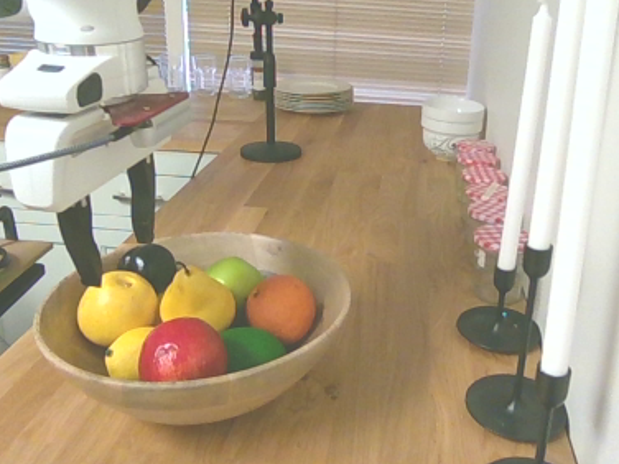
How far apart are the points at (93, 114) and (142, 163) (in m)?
0.120
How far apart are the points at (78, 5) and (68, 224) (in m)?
0.186
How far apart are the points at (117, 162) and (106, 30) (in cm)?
12.3
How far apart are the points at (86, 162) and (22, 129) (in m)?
0.059
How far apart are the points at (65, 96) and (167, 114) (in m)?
0.176
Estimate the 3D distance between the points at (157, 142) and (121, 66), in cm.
12.6
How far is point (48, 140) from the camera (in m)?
0.483
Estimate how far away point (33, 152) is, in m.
0.486
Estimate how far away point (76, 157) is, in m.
0.520
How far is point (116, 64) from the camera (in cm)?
52.4
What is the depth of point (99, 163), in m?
0.552
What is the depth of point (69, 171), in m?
0.514
